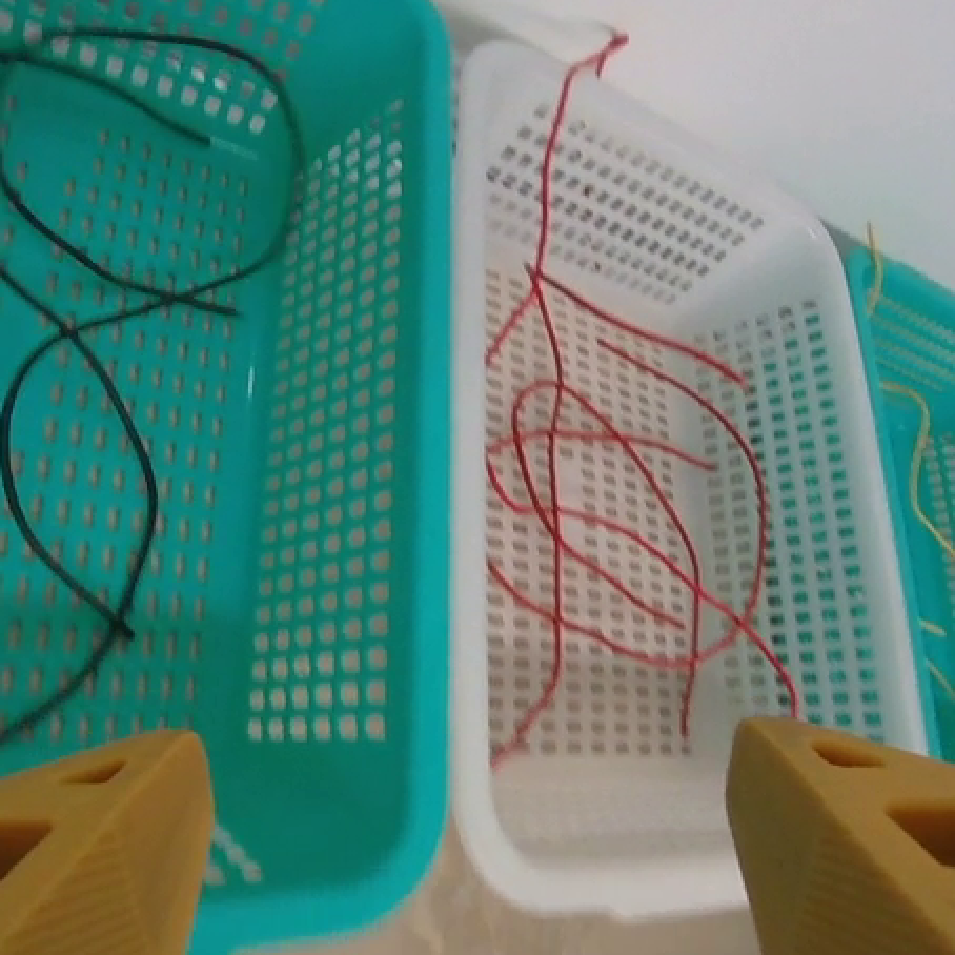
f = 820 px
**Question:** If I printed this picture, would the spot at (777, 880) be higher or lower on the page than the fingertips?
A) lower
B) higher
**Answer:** A

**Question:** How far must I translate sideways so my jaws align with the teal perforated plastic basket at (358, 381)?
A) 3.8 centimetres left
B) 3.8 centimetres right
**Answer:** A

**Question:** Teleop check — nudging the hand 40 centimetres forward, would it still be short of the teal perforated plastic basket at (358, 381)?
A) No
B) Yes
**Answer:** A

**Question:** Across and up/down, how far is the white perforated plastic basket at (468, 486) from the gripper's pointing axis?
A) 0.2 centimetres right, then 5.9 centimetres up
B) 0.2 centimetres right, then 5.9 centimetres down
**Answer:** B

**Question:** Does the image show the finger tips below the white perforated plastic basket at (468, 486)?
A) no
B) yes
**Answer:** B

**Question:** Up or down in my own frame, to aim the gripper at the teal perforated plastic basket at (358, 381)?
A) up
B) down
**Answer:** B

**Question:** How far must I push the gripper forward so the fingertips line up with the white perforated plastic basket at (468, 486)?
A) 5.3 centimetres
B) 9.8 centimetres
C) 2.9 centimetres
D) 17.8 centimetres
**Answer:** D

